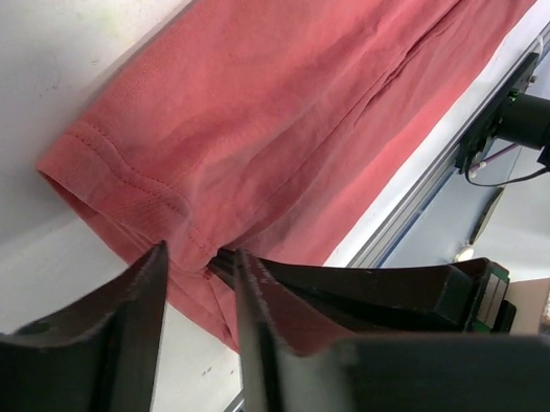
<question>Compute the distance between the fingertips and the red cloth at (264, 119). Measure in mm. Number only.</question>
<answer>77</answer>
